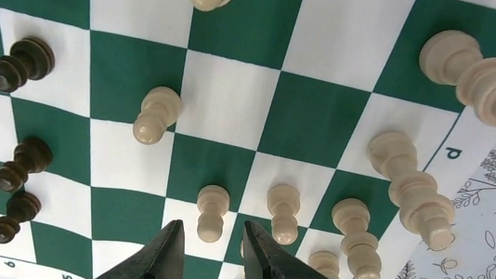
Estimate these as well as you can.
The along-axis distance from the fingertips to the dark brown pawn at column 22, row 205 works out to 0.029 meters.
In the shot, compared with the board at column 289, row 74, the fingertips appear lower.
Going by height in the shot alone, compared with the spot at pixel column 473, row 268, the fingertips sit higher.
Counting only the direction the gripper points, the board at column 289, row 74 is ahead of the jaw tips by 0.042 meters.
